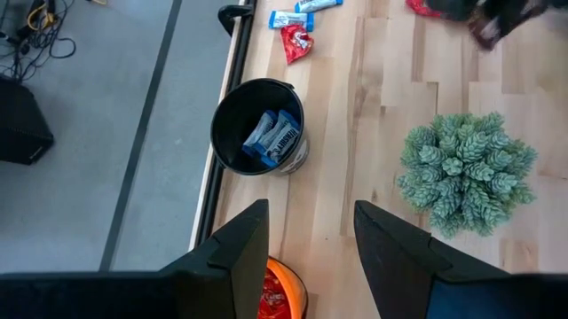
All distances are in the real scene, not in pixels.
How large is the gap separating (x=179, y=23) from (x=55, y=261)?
165.9 cm

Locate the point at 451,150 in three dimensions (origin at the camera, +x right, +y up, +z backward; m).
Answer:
(0.186, 0.014, -0.323)

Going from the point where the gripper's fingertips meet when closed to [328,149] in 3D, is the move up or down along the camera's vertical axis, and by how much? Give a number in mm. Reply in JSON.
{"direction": "up", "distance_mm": 41}

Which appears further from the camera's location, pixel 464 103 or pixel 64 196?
pixel 64 196

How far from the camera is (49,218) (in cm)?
180.6

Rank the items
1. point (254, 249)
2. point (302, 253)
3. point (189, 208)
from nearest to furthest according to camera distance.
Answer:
point (254, 249) < point (302, 253) < point (189, 208)

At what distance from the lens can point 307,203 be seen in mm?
486

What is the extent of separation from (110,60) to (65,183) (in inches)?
34.35

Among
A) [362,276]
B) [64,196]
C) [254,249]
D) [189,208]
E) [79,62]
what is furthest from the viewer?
[79,62]

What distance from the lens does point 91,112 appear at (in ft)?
6.22

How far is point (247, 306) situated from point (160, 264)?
5.404 ft

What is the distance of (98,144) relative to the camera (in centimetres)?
182.0

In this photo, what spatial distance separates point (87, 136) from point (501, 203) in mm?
2192

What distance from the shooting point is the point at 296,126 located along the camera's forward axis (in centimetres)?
49.4

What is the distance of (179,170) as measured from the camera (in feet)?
5.20

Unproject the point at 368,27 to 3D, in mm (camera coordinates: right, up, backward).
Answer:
(150, 248, -523)

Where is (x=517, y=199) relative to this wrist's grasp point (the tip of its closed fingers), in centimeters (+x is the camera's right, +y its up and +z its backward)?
(24.1, -2.2, -19.9)

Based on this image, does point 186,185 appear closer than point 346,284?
No

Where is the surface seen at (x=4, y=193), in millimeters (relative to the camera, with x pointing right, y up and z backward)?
(-1945, -217, -1967)

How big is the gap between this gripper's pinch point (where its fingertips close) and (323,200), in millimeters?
376

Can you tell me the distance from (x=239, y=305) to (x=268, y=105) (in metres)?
0.45

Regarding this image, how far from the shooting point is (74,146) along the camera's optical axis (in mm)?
1879

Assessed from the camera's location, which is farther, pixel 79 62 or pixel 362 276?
pixel 79 62

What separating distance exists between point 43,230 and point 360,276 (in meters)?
2.16

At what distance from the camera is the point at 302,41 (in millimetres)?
535

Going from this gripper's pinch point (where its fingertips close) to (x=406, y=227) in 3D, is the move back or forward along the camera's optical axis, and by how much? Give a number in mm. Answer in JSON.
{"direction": "back", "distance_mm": 28}

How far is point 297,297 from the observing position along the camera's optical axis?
0.34 meters
